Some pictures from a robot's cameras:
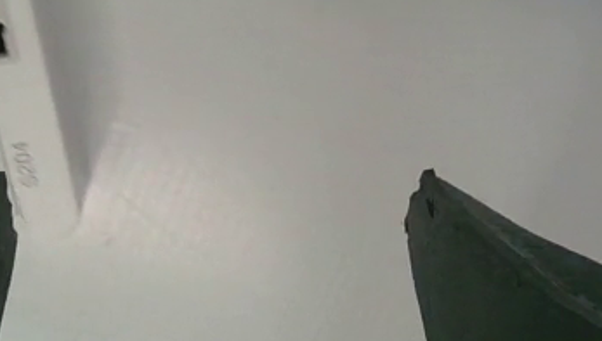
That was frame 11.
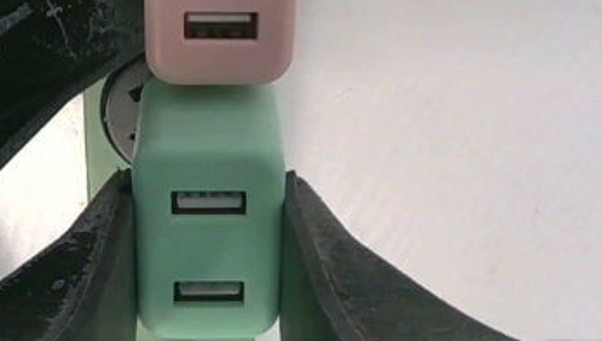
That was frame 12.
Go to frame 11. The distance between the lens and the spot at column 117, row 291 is 28.0 centimetres.
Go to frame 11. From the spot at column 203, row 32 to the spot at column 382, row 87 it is 6.7 centimetres.
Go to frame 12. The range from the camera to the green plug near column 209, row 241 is 12.8 centimetres.
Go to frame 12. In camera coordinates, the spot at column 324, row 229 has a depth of 11.4 centimetres.
